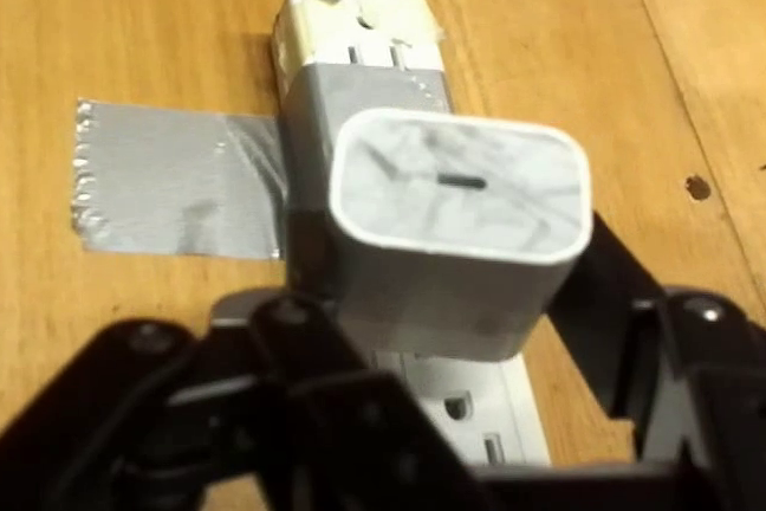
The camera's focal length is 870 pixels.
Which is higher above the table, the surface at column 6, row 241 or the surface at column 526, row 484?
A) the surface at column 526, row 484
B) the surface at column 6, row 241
A) the surface at column 526, row 484
